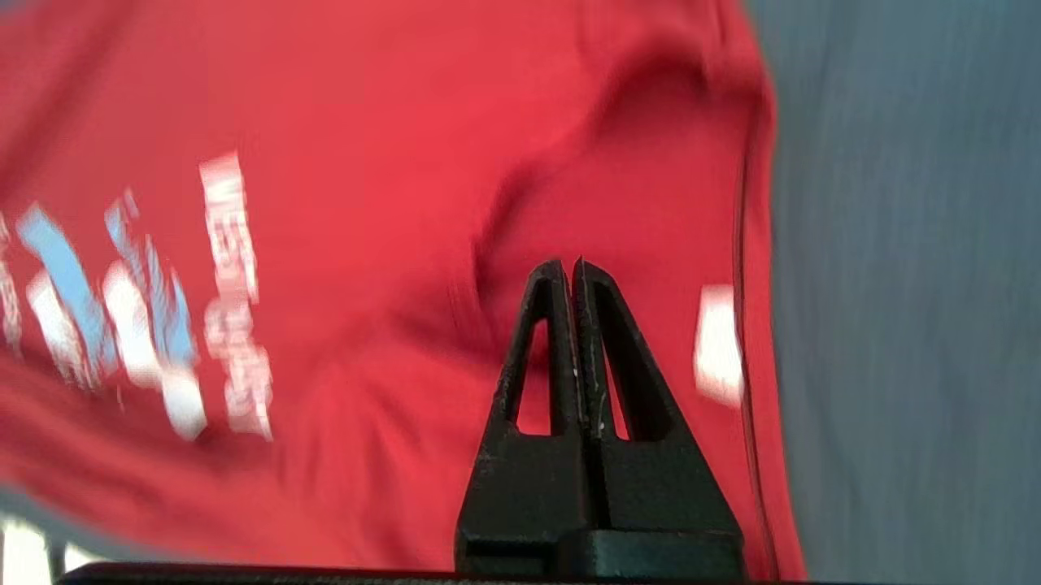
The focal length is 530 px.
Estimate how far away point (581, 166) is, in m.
0.184
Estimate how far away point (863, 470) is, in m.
0.172
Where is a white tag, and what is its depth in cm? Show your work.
Location: (720, 345)
Edge pixels: (710, 285), (721, 403)
Size in pixels = sqrt((721 - 710)^2 + (403 - 285)^2) = 119 px
Actual size ≈ 4.2 cm
Depth = focal length * actual size / size in pixels = 530 * 4.2 / 119 = 18.7 cm
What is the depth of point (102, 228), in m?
0.251
